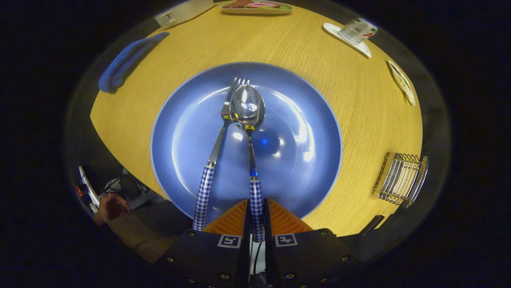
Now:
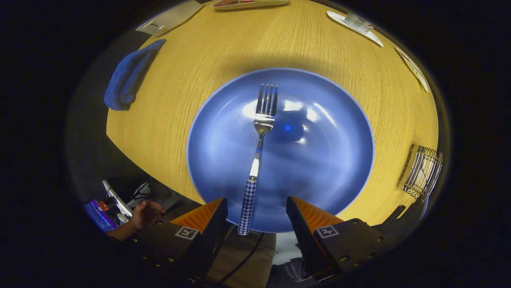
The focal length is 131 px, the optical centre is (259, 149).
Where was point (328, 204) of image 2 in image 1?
[294, 206]
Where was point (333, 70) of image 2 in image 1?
[310, 75]
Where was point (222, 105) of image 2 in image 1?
[196, 93]
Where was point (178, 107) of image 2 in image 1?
[157, 95]
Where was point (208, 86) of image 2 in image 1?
[189, 78]
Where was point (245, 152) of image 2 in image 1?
[209, 143]
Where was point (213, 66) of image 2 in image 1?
[199, 61]
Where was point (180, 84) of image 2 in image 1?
[165, 74]
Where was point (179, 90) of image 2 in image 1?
[163, 80]
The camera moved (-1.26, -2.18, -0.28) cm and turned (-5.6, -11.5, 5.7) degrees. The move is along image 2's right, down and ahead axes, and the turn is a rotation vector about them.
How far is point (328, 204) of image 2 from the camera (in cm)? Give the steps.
In image 1: (294, 206)
Lens distortion: too large to triangulate
Depth by eye ≈ 13.6 cm
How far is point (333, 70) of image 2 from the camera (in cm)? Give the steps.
In image 1: (310, 75)
Lens distortion: too large to triangulate
Depth by eye ≈ 12.0 cm
